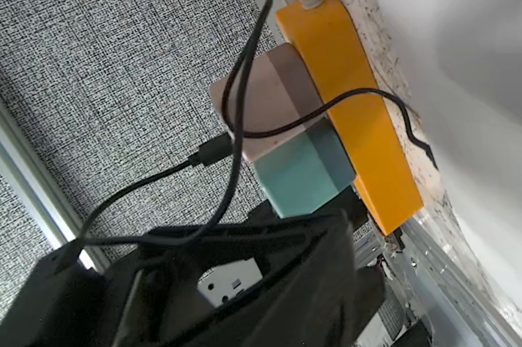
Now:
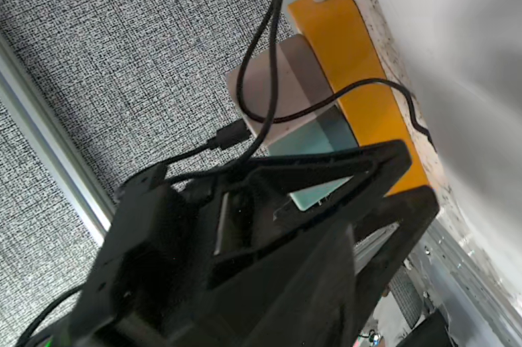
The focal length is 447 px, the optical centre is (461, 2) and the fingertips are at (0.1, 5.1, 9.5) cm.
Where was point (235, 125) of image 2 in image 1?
[218, 140]
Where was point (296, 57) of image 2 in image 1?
[284, 67]
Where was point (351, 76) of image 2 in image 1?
[342, 86]
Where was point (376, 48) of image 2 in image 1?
[369, 58]
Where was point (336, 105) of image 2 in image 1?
[326, 117]
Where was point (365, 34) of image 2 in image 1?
[358, 43]
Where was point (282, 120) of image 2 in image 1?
[269, 134]
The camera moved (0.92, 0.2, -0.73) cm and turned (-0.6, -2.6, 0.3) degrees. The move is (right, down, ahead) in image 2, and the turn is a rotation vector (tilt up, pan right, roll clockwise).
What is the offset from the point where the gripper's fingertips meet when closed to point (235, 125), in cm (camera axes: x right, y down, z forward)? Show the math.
Same point in image 1: (218, 140)
Lens distortion: small
With the camera's turn undone = (218, 140) rotated by (0.6, 2.6, -0.3) degrees = (245, 133)
Disparity in x = 245 − 235 = 10 px
Pixels from centre = 245 − 461 = -216 px
Depth = (focal length × move right − pixels from centre × move ahead) ÷ disparity = (447 × 0.92 − (-216) × (-0.73)) ÷ 10 = (411.24 − 157.68) ÷ 10 = 253.56 ÷ 10 = 25.4 cm
Right of the camera ≈ -12.9 cm
Down from the camera ≈ 6.5 cm
From the fingertips = (right, down, depth) − fingertips = (-12.9, 6.5, 25.4) − (0.1, 5.1, 9.5) = (-13.0, 1.4, 15.9) cm
Between the fingers? no
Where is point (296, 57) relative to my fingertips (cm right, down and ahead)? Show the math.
Same point in image 1: (284, 67)
Lens distortion: small
With the camera's turn undone = (284, 67) rotated by (0.6, 2.6, -0.3) degrees = (308, 62)
Disparity in x = 308 − 296 = 12 px
Pixels from centre = 308 − 461 = -153 px
Depth = (focal length × move right − pixels from centre × move ahead) ÷ disparity = (447 × 0.92 − (-153) × (-0.73)) ÷ 12 = (411.24 − 111.69) ÷ 12 = 299.55 ÷ 12 = 25.0 cm
Right of the camera ≈ -9.2 cm
Down from the camera ≈ 2.8 cm
From the fingertips = (right, down, depth) − fingertips = (-9.2, 2.8, 25.0) − (0.1, 5.1, 9.5) = (-9.3, -2.3, 15.5) cm
Between the fingers? no
